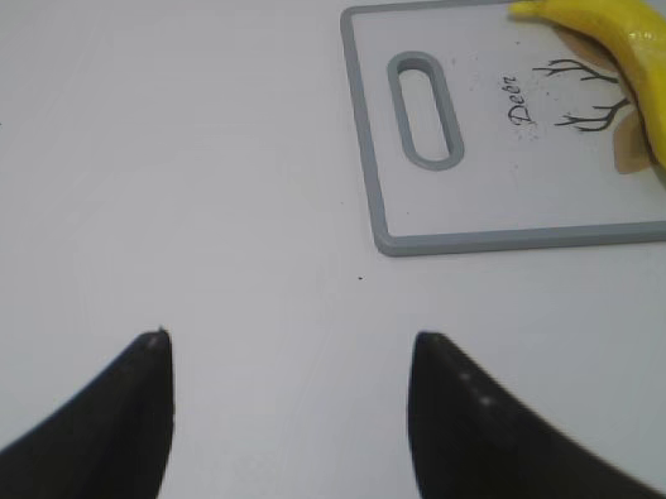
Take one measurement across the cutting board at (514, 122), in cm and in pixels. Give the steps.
Physical size ~ 18.9 cm
Edges: (358, 134), (637, 114)
Apparent size = sqrt((637 - 358)**2 + (134 - 114)**2) = 280 px
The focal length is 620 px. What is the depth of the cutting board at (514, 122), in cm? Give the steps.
Depth = focal length * physical size / apparent size = 620 * 18.9 / 280 = 41.9 cm
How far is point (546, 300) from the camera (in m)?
0.36
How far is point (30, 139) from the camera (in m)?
0.45
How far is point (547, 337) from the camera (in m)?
0.35
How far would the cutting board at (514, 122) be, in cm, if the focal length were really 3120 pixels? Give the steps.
Depth = focal length * physical size / apparent size = 3120 * 18.9 / 280 = 210.6 cm
